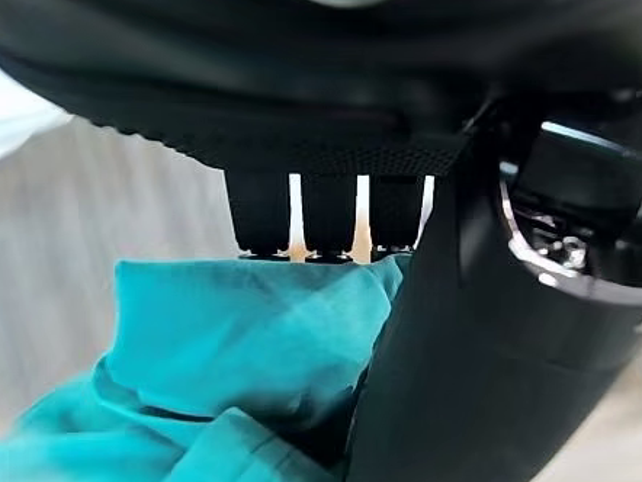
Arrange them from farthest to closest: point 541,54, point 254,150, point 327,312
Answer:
point 327,312 → point 254,150 → point 541,54

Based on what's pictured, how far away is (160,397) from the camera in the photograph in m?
0.123

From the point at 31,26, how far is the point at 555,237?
74mm

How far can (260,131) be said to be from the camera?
2.96 inches

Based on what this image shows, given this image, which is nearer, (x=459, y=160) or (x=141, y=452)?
(x=459, y=160)

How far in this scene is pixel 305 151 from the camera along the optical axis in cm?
8.8

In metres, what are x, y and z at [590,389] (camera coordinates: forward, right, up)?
(0.063, 0.042, -0.023)

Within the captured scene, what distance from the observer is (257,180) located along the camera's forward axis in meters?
0.124

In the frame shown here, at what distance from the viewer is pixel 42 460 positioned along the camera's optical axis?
12.7cm

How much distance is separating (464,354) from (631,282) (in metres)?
0.026

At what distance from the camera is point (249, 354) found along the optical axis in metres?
0.119

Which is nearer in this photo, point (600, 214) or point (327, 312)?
point (600, 214)

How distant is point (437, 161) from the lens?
0.087 metres

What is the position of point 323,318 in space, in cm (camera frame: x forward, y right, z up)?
(11.9, 0.1, -2.1)

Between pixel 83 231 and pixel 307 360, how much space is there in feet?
2.756

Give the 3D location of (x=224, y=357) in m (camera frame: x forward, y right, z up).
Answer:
(0.120, -0.025, -0.031)

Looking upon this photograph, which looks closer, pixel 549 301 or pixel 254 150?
pixel 549 301

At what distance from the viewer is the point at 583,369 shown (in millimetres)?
60

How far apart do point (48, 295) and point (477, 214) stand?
82.0cm

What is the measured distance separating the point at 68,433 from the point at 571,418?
0.452 ft

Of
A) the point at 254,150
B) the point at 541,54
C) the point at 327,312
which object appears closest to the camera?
the point at 541,54

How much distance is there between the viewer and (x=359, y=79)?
61 mm

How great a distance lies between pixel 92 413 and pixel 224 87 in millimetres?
116
